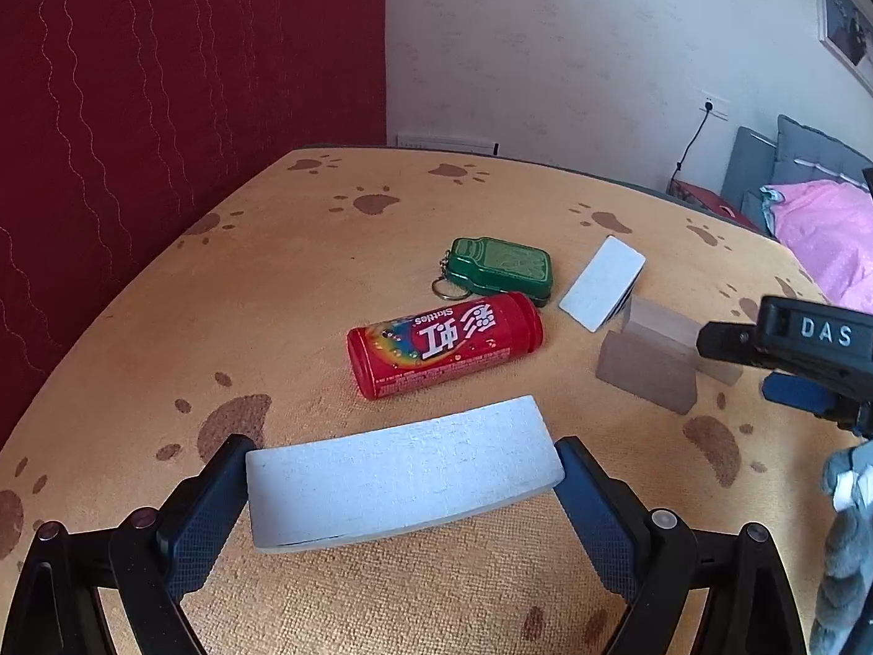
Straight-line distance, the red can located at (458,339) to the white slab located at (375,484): 84 mm.
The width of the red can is 32 mm.
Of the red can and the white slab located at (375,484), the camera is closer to the white slab.
